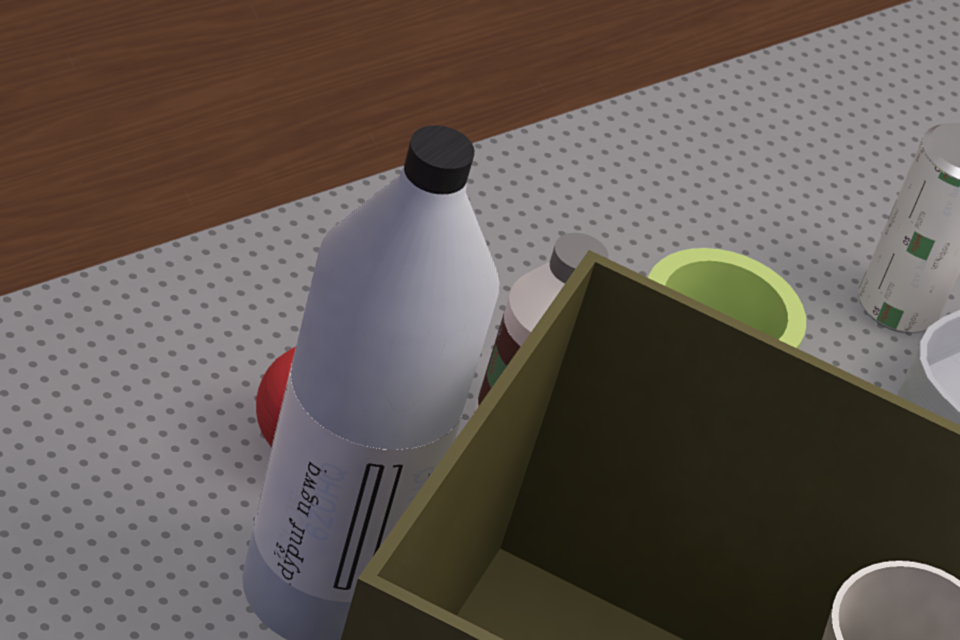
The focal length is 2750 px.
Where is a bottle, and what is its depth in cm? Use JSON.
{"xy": [371, 386], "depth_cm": 129.9}
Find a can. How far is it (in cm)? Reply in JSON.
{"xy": [919, 240], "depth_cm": 165.9}
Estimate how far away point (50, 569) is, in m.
1.430
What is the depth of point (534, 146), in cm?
176.7
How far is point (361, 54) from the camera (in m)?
2.983
